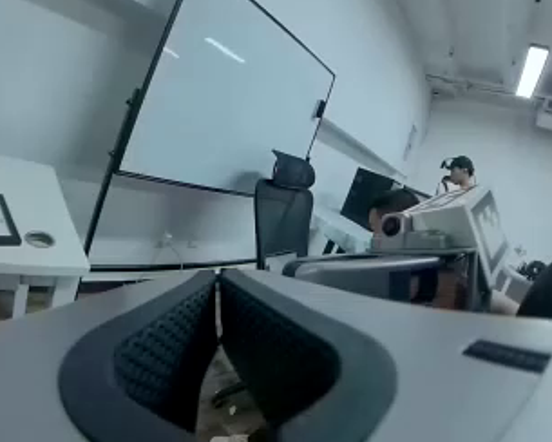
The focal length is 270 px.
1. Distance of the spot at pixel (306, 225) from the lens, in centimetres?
152.8 centimeters.
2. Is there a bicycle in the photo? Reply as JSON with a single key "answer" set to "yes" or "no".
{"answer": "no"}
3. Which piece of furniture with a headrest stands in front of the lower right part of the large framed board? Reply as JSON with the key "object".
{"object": "office chair"}
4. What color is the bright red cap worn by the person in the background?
The cap worn by the person in the background is black, not bright red.
